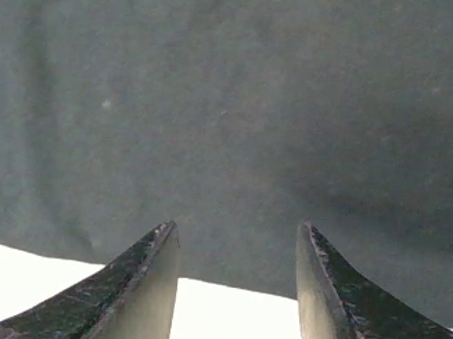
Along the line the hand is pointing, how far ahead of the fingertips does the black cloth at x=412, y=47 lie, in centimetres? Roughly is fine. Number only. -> 4
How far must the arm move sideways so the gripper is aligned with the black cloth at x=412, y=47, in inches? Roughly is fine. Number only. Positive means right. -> +2
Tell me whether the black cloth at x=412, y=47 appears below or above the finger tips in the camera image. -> above
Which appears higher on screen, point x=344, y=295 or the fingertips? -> the fingertips
